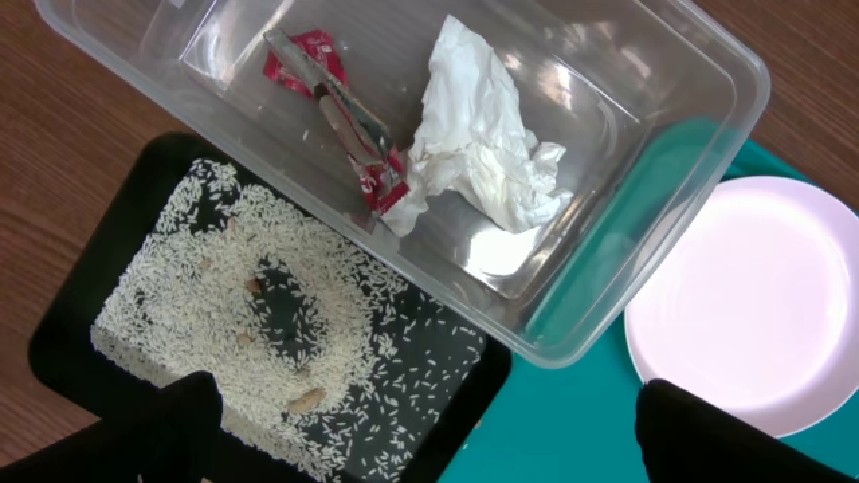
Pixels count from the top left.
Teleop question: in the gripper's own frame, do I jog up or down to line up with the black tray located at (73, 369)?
down
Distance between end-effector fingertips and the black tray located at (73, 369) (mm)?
322
